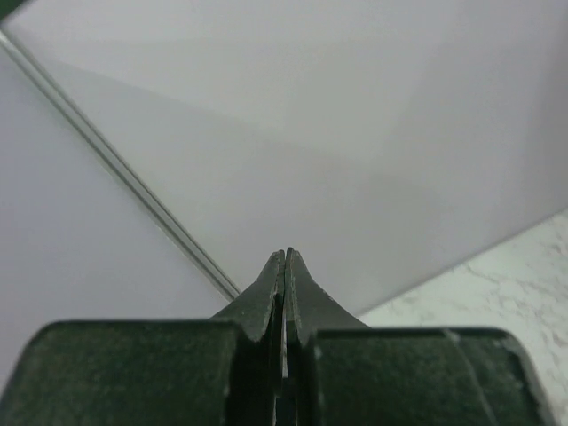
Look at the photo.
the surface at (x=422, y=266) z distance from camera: 87.1 cm.
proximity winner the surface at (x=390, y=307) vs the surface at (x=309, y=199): The surface at (x=309, y=199).
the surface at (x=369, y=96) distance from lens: 67.5 cm.
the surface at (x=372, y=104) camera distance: 68.3 cm.
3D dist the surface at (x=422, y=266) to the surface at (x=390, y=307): 13.2 cm.
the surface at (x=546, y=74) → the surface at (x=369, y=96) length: 35.3 cm.
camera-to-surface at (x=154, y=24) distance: 59.4 cm.
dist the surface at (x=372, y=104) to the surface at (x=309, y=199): 23.4 cm.
